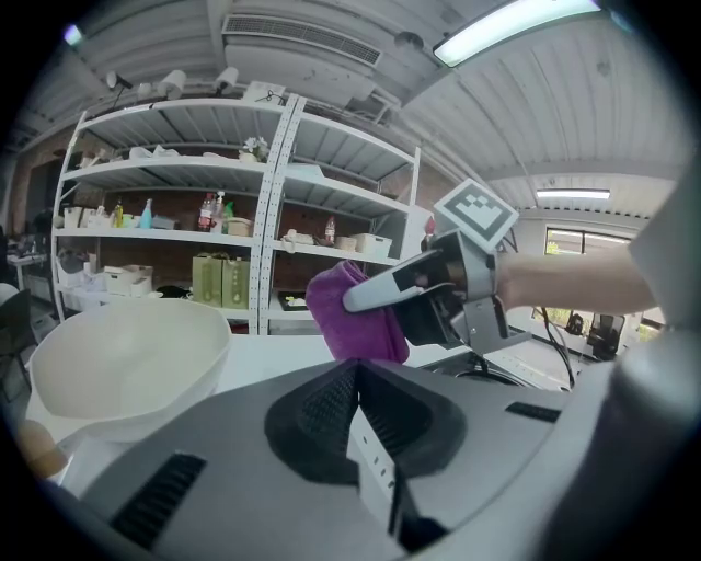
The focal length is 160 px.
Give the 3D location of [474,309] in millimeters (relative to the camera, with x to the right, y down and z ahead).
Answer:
(103, 25, 122)

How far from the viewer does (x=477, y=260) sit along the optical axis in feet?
0.379

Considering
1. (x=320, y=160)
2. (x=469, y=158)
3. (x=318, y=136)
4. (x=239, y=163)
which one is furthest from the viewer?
(x=469, y=158)

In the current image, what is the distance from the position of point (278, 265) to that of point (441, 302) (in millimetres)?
1554

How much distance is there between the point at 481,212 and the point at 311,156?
5.463 feet

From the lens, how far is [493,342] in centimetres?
11.2

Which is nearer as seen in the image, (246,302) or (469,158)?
(246,302)

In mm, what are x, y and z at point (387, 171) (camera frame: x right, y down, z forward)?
(324, -1054, 1416)

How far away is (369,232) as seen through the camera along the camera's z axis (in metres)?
1.760

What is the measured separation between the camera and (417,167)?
1.149 metres

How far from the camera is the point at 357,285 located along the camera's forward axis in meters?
0.159

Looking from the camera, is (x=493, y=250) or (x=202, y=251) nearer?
(x=493, y=250)

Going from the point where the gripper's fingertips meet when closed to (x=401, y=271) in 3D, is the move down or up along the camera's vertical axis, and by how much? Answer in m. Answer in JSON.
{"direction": "up", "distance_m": 0.061}

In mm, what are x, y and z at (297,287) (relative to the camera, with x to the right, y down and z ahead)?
(-561, 73, 1602)

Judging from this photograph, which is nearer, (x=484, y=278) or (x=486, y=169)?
(x=484, y=278)

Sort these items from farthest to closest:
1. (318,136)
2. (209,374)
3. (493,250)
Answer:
(318,136), (209,374), (493,250)

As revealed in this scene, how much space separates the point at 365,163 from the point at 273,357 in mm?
1631

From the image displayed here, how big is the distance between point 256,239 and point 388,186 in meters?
1.656

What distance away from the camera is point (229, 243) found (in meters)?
0.767

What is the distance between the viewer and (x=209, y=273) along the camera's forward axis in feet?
2.477

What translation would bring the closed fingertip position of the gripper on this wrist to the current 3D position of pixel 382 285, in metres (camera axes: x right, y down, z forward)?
(0.018, -0.049, 0.038)

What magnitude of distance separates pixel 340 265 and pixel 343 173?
1.747m

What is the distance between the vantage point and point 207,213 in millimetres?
710

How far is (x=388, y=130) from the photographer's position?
57.63 inches

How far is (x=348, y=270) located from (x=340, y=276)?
1.3 cm

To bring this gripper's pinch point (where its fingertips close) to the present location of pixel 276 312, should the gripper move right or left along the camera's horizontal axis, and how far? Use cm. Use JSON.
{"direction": "left", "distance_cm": 47.8}

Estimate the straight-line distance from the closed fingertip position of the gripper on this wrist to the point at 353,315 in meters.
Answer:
0.058
